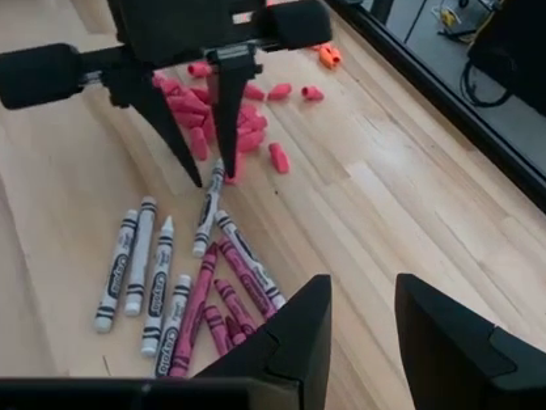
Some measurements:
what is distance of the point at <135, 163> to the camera 32.0 cm or so.
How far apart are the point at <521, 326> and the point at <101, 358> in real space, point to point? roughly 26.7 cm
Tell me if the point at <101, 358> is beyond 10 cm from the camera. Yes
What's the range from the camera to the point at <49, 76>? Depth: 23.8 cm.
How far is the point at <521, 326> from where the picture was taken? Depth: 27.7 cm.
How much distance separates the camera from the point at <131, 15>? That's 19.7 cm.
